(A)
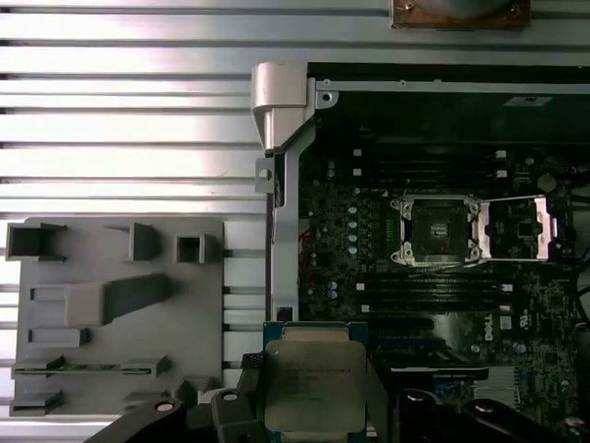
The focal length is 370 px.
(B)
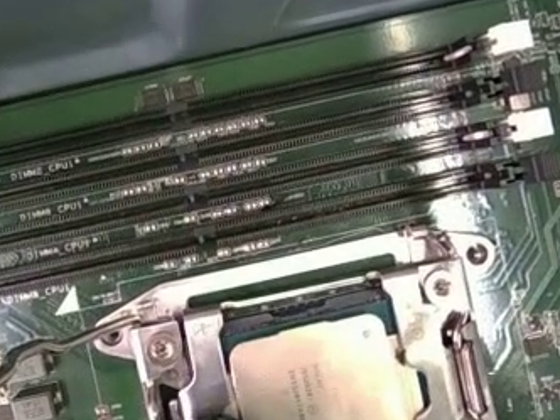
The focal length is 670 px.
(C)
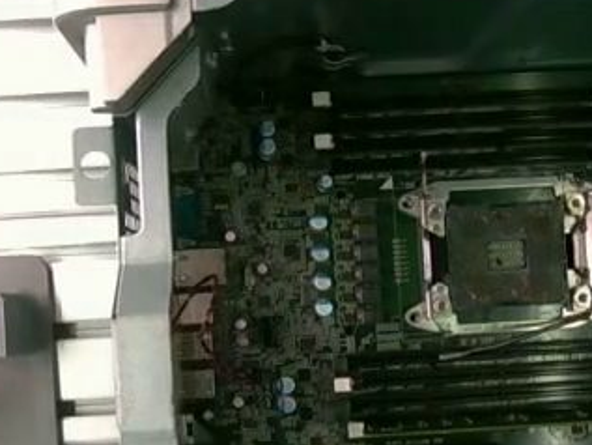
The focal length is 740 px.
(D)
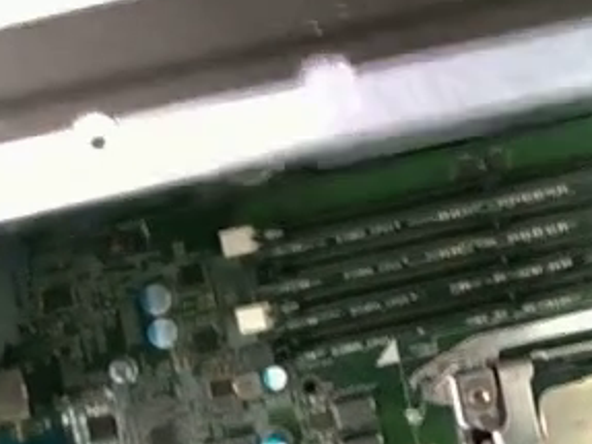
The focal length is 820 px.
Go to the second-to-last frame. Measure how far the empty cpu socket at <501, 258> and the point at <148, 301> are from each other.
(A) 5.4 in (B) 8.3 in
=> (B) 8.3 in
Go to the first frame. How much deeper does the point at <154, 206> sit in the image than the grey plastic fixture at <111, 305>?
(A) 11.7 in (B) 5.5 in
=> (B) 5.5 in
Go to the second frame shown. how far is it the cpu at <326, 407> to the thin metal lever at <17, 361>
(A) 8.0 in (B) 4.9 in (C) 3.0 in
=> (C) 3.0 in
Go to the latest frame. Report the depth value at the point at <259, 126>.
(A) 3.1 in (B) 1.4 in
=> (A) 3.1 in
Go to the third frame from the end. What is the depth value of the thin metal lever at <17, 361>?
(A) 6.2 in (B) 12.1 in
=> (A) 6.2 in
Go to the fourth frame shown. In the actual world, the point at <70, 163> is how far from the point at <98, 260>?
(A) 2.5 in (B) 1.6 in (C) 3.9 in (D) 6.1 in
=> (D) 6.1 in
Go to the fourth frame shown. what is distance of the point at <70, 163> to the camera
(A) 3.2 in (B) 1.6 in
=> (A) 3.2 in
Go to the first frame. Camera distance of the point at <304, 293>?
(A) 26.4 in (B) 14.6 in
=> (B) 14.6 in
